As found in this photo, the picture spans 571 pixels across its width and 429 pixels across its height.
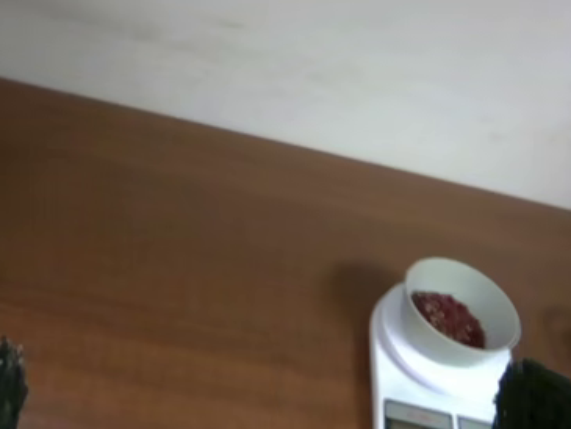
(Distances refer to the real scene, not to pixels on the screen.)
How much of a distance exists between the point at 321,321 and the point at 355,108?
1.222ft

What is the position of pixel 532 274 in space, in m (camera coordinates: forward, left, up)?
(0.733, -0.352, -0.085)

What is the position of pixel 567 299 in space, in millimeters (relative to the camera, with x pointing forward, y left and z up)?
(709, -387, -117)

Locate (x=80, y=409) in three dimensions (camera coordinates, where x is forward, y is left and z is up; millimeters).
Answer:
(425, 173, -164)

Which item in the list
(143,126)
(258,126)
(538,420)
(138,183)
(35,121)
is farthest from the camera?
(258,126)

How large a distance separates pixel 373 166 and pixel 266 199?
0.747 feet

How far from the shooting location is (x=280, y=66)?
756 mm

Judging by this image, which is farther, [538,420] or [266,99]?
[266,99]

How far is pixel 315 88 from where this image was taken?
77.6 centimetres

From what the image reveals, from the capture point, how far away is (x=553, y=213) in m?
0.882

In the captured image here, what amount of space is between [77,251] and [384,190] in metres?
0.464

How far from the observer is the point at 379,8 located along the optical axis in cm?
70.0

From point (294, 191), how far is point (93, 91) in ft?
1.176

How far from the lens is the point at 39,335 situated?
0.465m

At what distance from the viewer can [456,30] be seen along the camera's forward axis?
71.6cm

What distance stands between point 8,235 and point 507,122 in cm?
72.1

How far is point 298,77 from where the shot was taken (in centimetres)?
76.5

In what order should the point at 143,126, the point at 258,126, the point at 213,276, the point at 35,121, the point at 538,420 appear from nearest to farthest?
the point at 538,420 → the point at 213,276 → the point at 35,121 → the point at 143,126 → the point at 258,126

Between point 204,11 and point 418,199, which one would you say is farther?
point 418,199

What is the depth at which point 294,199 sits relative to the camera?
722 mm

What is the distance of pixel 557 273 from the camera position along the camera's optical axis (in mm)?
752

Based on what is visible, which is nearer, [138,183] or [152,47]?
[138,183]

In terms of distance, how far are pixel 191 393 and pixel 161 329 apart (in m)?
0.075
